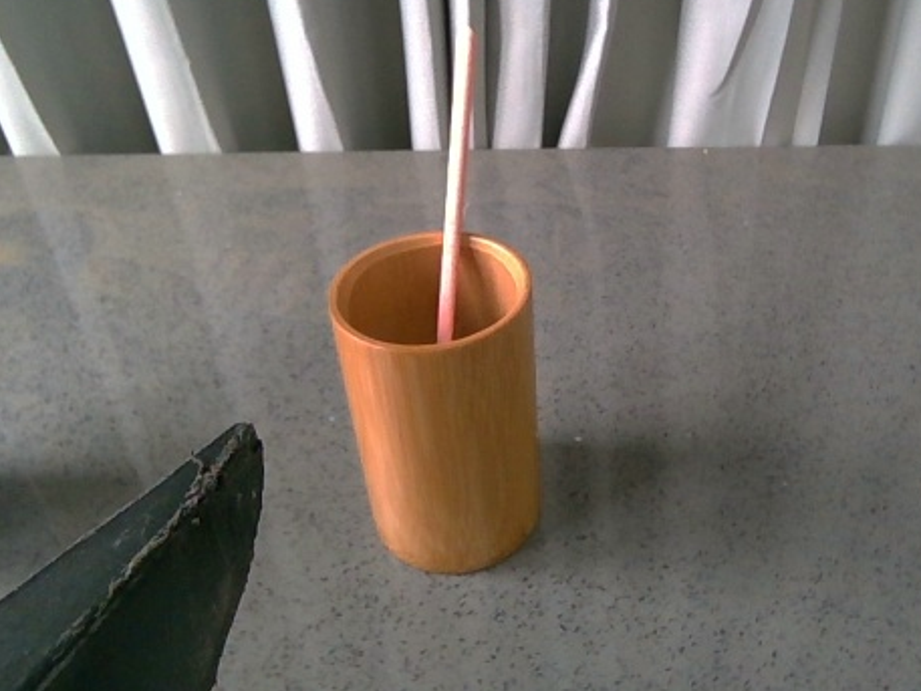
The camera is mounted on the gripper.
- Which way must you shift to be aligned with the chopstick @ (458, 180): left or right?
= left
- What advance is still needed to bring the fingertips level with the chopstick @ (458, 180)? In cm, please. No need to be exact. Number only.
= 24
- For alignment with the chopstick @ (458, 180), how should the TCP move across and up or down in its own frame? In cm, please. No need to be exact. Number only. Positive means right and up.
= (-4, -7)
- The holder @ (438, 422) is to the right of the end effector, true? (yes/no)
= no
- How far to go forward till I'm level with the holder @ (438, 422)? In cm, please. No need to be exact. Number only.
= 16
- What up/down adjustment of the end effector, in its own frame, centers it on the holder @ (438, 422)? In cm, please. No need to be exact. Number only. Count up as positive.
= -13
